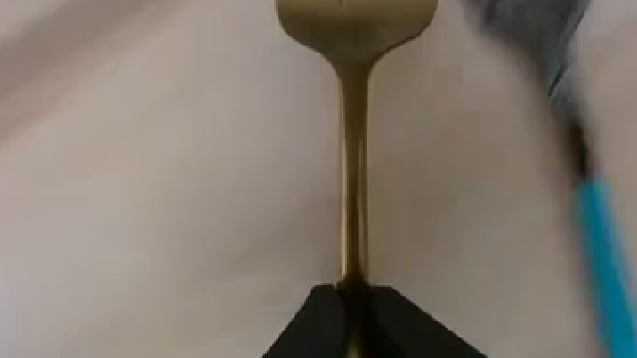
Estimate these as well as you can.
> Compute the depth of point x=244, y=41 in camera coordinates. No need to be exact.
Approximately 0.11 meters.
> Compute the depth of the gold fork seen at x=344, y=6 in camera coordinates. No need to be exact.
Approximately 0.10 meters.
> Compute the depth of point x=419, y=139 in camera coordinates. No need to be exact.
Approximately 0.11 meters.
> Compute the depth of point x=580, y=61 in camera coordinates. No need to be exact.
Approximately 0.11 meters.
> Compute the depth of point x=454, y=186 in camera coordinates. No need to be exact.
Approximately 0.11 meters.
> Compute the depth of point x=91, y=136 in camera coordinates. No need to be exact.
Approximately 0.12 meters.
